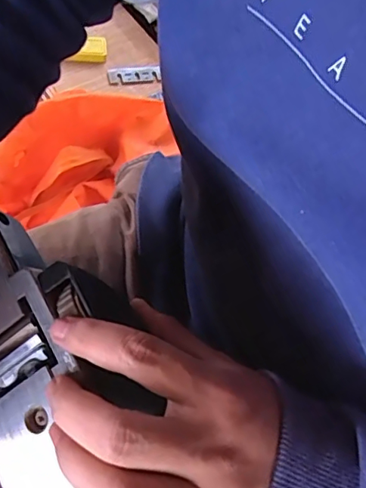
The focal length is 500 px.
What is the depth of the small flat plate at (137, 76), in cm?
71.8
